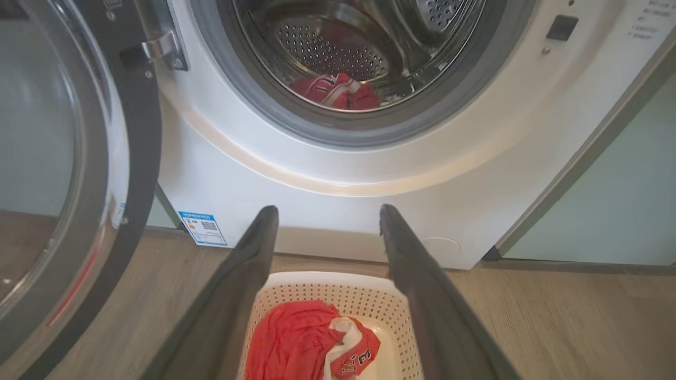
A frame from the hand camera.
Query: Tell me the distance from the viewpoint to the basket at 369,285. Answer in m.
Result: It's roughly 0.420 m from the lens.
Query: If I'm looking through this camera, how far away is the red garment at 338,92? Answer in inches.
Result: The depth is 17.0 in.
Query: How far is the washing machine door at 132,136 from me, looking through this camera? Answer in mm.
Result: 249 mm, roughly.
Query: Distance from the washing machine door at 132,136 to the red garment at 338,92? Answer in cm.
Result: 29.4 cm or so.
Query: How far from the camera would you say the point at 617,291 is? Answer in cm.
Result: That's 55.8 cm.
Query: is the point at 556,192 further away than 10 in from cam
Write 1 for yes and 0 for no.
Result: 1
